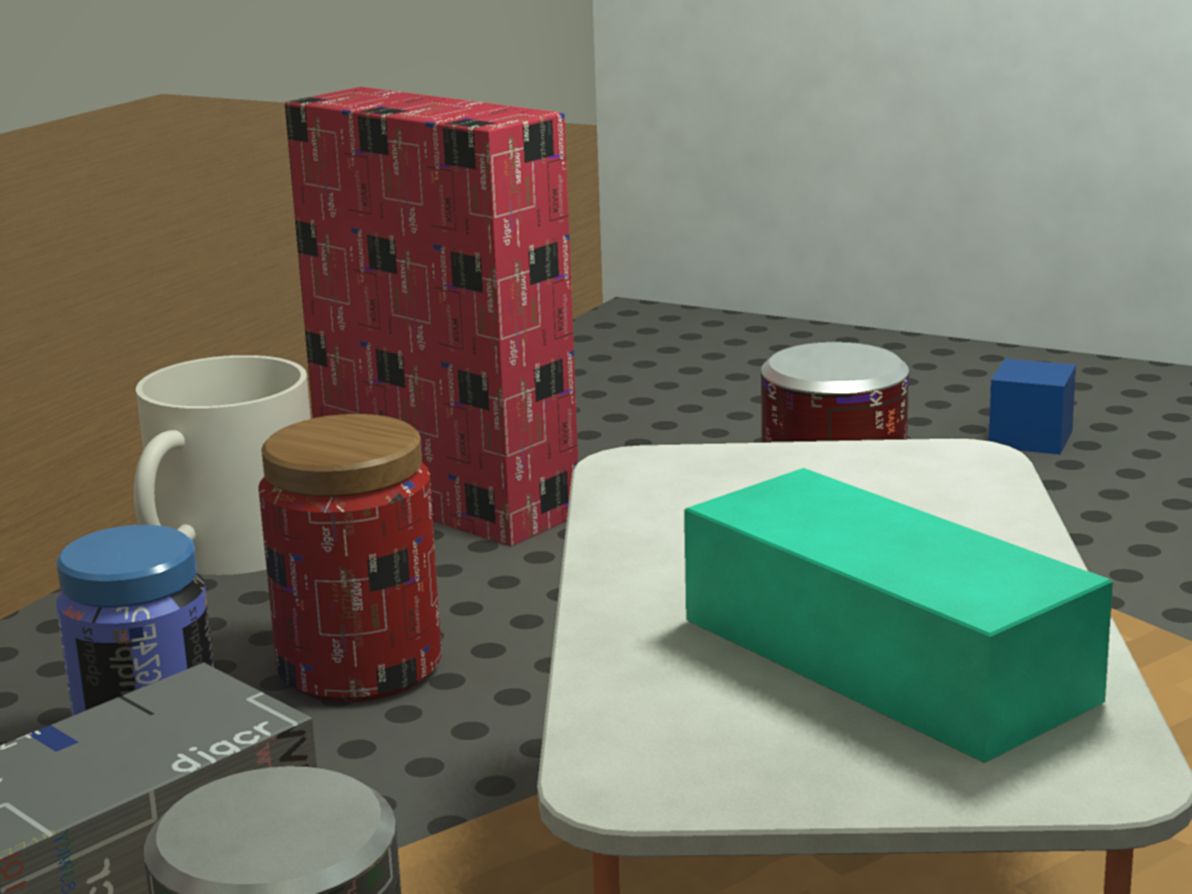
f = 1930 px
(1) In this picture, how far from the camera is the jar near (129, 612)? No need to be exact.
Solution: ~796mm.
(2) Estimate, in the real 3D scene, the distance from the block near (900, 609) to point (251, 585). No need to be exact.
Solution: ~529mm.
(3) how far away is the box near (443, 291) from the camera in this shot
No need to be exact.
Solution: ~1022mm.
